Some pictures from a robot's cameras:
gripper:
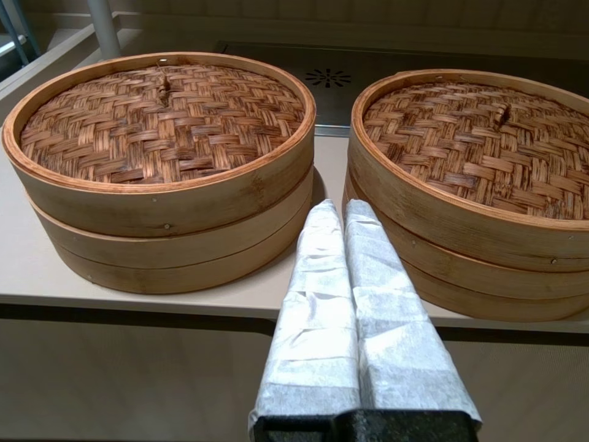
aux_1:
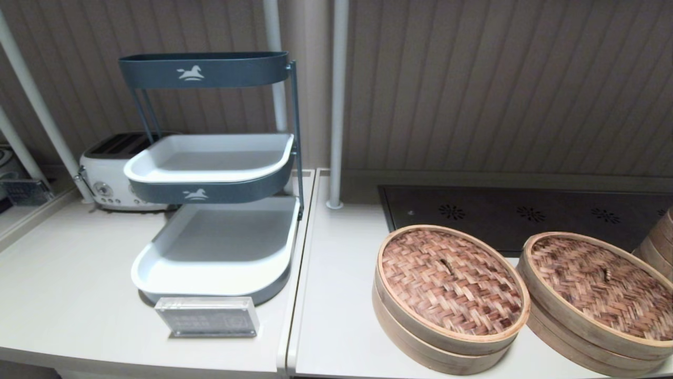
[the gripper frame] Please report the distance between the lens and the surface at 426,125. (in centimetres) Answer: 37.3 cm
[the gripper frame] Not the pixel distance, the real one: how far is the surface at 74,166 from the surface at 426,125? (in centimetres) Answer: 31.5 cm
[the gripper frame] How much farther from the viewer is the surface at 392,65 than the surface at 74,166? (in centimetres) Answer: 39.1 cm
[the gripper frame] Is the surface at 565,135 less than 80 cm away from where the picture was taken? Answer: yes
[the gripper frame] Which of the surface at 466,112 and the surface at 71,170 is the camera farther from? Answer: the surface at 466,112
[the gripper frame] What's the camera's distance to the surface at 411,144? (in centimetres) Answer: 35.5 cm
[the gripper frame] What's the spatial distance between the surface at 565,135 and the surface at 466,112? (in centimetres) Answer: 9.4 cm
